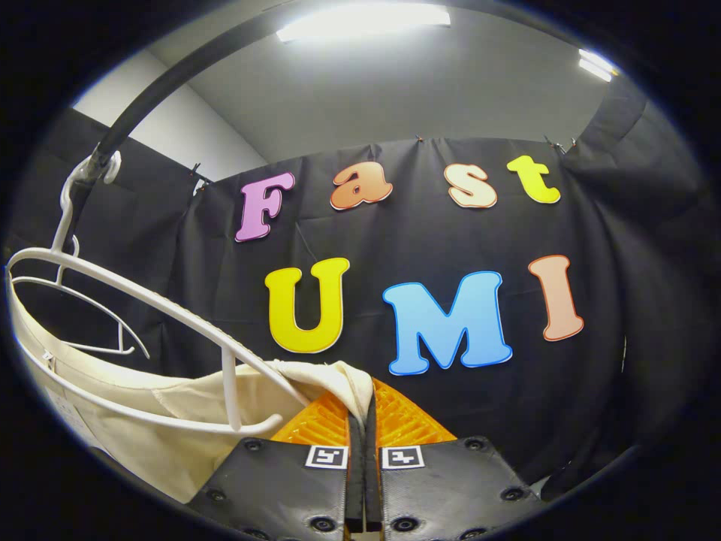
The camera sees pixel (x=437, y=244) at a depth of sixty-eight centimetres.
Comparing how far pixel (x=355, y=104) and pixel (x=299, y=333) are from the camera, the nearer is pixel (x=299, y=333).
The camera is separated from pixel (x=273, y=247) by seventy-eight centimetres.
